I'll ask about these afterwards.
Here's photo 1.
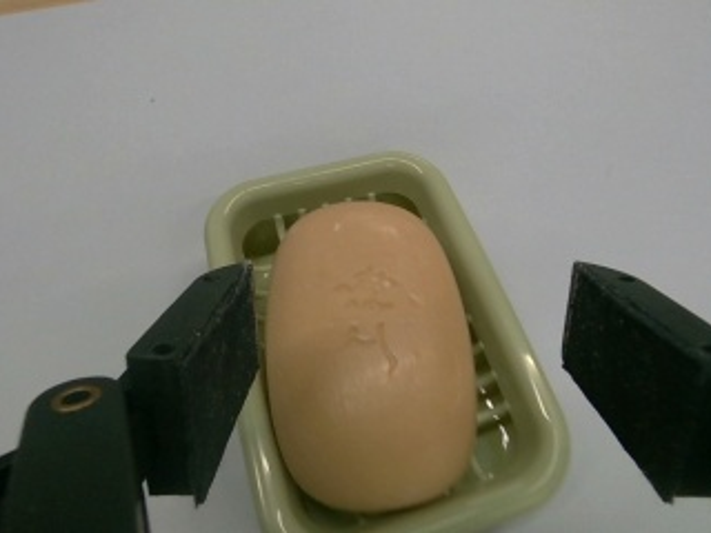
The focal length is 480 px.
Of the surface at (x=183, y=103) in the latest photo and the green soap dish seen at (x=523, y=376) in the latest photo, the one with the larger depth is the surface at (x=183, y=103) in the latest photo.
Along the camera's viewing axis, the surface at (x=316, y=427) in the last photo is 0.115 m out.
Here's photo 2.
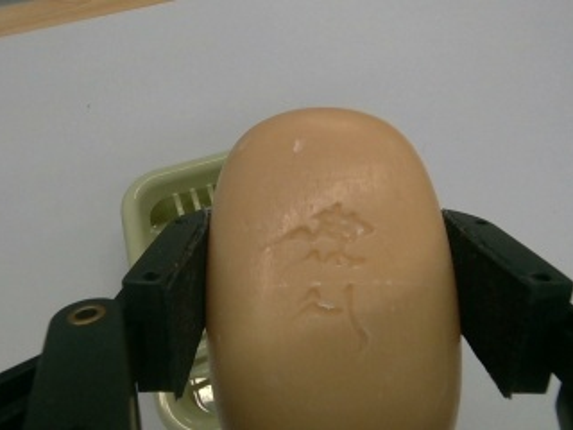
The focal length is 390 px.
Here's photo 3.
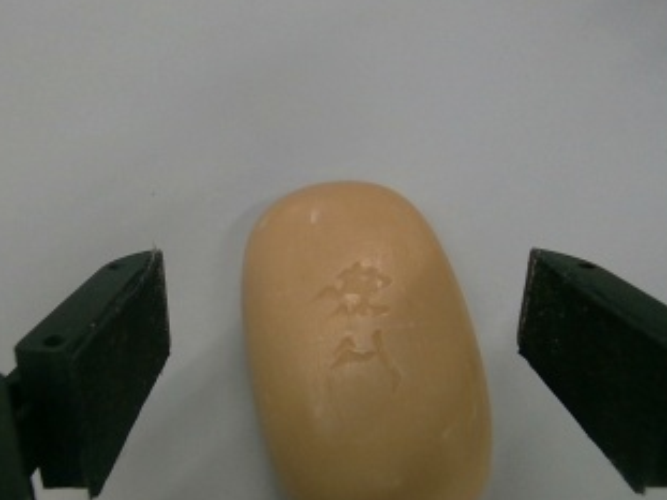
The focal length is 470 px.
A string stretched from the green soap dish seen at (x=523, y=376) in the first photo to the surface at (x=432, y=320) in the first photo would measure 0.034 m.
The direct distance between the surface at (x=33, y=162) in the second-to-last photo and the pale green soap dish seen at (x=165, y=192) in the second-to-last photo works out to 0.099 m.
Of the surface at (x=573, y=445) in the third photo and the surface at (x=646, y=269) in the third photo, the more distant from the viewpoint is the surface at (x=646, y=269) in the third photo.
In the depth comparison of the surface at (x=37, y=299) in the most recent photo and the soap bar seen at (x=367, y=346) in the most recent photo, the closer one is the soap bar seen at (x=367, y=346) in the most recent photo.
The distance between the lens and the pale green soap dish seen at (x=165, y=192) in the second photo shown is 0.191 m.
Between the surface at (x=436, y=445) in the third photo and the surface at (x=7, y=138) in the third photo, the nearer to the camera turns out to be the surface at (x=436, y=445) in the third photo.
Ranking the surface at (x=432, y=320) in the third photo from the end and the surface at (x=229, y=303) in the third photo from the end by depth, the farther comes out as the surface at (x=432, y=320) in the third photo from the end.
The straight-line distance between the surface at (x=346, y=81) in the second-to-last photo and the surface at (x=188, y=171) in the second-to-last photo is 0.135 m.
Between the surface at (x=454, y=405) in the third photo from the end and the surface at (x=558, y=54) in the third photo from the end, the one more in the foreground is the surface at (x=454, y=405) in the third photo from the end.
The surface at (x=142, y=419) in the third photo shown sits 0.122 m from the camera.
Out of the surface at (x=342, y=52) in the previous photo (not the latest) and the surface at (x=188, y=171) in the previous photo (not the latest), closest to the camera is the surface at (x=188, y=171) in the previous photo (not the latest).
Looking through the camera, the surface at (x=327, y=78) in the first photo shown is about 0.235 m away.
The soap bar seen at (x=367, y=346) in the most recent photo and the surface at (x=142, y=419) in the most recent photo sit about 0.065 m from each other.
